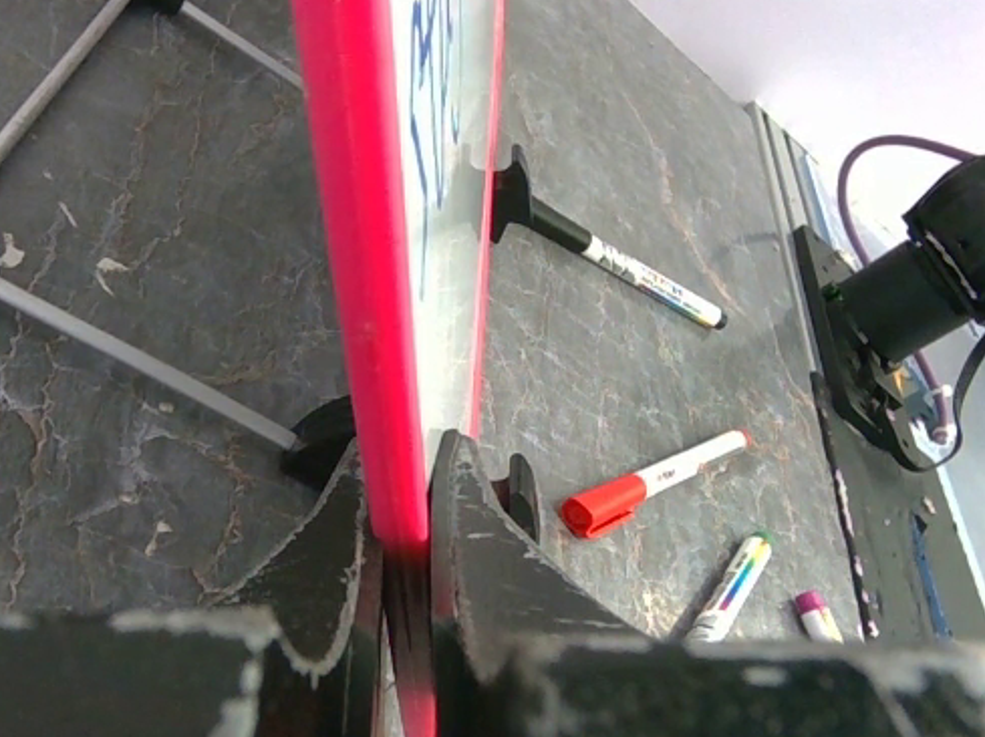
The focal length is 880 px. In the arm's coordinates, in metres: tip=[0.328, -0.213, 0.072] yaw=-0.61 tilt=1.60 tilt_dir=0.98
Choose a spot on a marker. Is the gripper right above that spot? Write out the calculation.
Marker: at (595, 510)
Spot straight below the gripper: (234, 604)
Gap right in the image ~ 0.115 m
Gap up in the image ~ 0.060 m
Image right, in the arm's axes = (cos(yaw), sin(yaw)) = (cos(-0.61), sin(-0.61)) = (0.820, -0.573)
Image up, in the arm's axes = (-sin(yaw), cos(yaw)) = (0.573, 0.820)
Move = gap right * image right + gap up * image up = 0.115 * (0.820, -0.573) + 0.060 * (0.573, 0.820) = (0.129, -0.017) m
New position = tip + move = (0.328, -0.213) + (0.129, -0.017) = (0.457, -0.230) m
Distance to move = sqrt(0.129**2 + (-0.017)**2) = 0.130 m
Lined up (within 0.02 m)? 0.130 >= 0.02, so no
